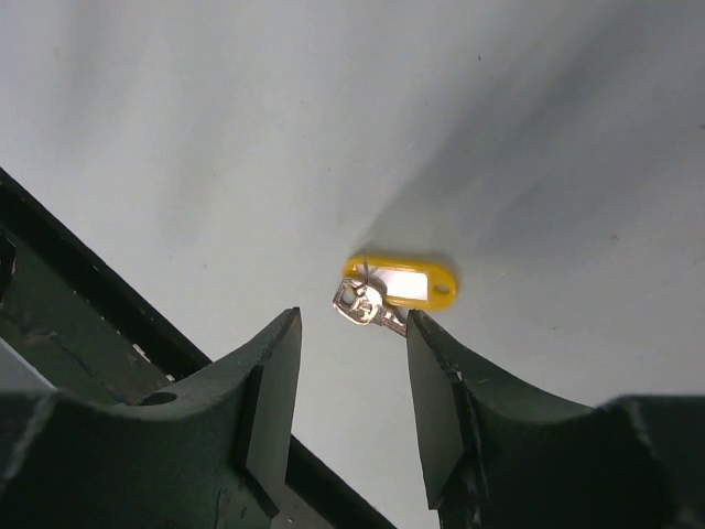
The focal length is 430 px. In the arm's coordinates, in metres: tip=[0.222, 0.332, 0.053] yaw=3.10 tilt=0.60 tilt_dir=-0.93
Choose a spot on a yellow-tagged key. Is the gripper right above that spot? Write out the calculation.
Yellow-tagged key: at (422, 285)
Spot straight below the gripper: (389, 274)
Error right in the picture ≈ 0.014 m
Error up in the picture ≈ -0.002 m
Picture right, in the arm's axes = (cos(yaw), sin(yaw)) = (cos(3.10), sin(3.10)) = (-0.999, 0.042)
Picture up, in the arm's axes = (-sin(yaw), cos(yaw)) = (-0.042, -0.999)
Move = error right * picture right + error up * picture up = 0.014 * (-0.999, 0.042) + (-0.002) * (-0.042, -0.999) = (-0.014, 0.003) m
Goal = tip + move = (0.222, 0.332) + (-0.014, 0.003) = (0.208, 0.335) m
Length of the move = sqrt((-0.014)^2 + 0.003^2) = 0.014 m
Lined up (within 0.02 m)? 0.014 < 0.02, so yes
